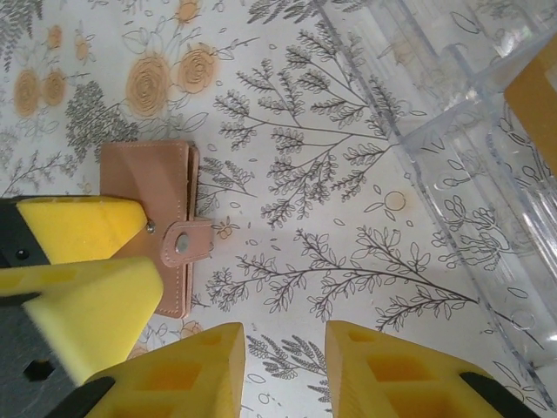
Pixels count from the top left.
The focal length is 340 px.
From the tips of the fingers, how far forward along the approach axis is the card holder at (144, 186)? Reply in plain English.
The fingertips would come level with the card holder at (144, 186) after a forward move of 4.9 inches.
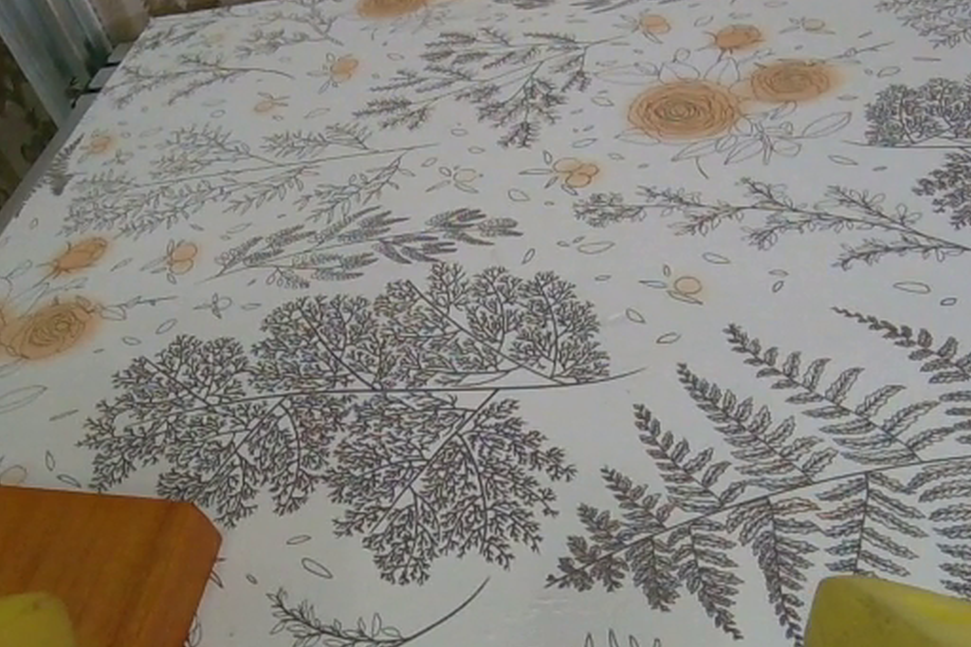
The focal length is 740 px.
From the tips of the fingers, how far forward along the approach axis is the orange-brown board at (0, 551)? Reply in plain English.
The fingertips would come level with the orange-brown board at (0, 551) after a forward move of 2.8 inches.
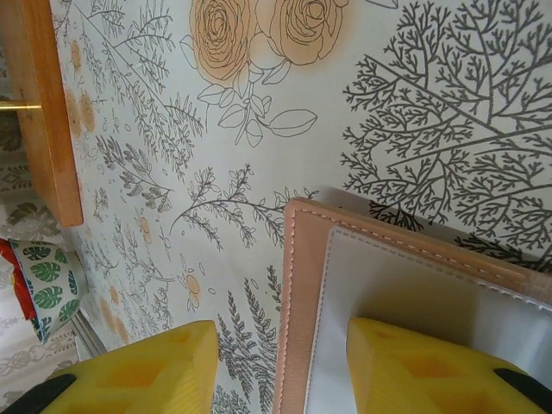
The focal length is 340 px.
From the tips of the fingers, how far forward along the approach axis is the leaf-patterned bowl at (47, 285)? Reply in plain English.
The fingertips would come level with the leaf-patterned bowl at (47, 285) after a forward move of 8.0 inches.
